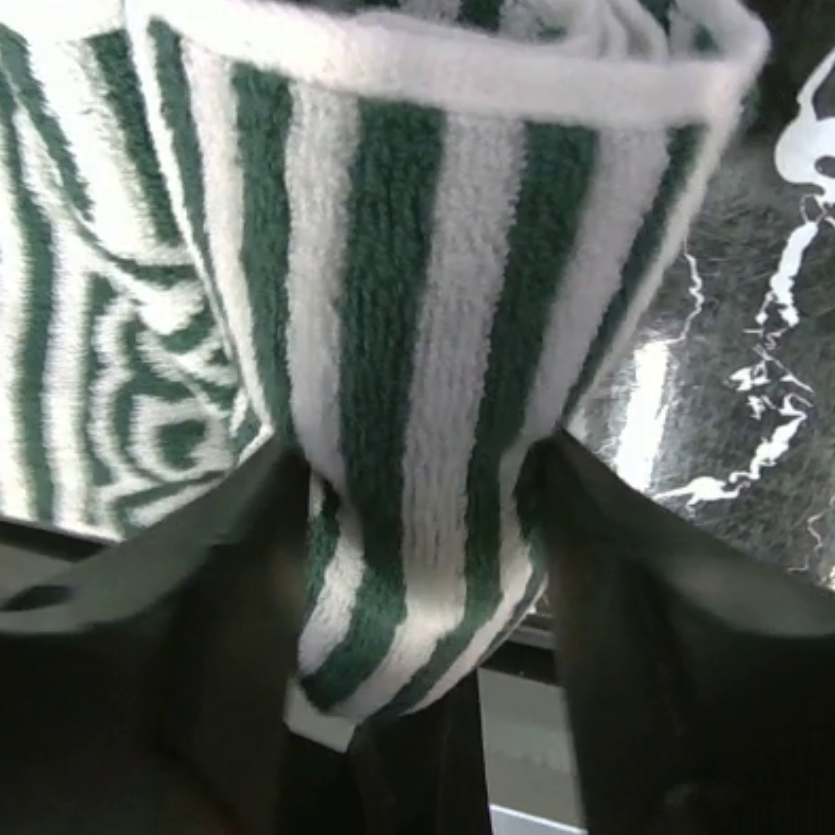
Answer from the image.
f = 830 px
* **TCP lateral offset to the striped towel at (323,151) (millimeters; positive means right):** -11
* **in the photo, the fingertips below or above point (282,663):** above
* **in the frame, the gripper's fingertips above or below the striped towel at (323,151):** below
